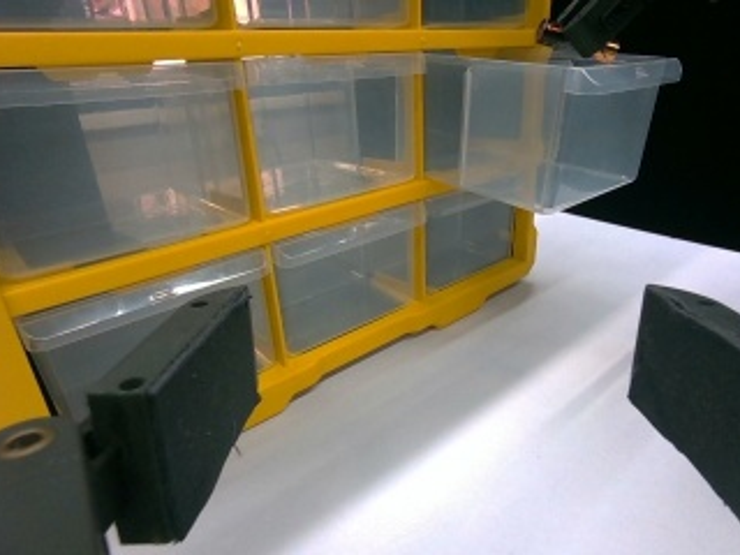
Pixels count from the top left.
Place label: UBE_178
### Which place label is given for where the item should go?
UBE_178

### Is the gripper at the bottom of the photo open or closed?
The gripper is open.

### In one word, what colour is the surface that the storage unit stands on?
White

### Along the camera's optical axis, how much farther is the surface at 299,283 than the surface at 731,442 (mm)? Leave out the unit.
239

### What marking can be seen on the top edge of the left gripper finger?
It has small round holes in it.

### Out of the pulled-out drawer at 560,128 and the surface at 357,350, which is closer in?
pulled-out drawer at 560,128

